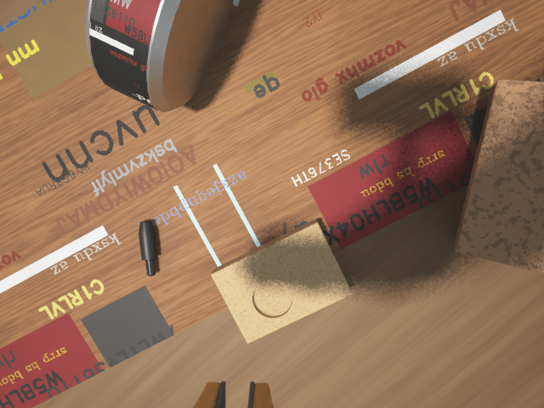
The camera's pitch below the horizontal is 84 deg.
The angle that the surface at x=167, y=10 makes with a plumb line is 44 deg.
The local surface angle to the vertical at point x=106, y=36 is 55 deg.
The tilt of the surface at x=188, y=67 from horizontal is 90 deg.
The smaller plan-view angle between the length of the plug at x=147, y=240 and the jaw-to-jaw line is 85 deg.
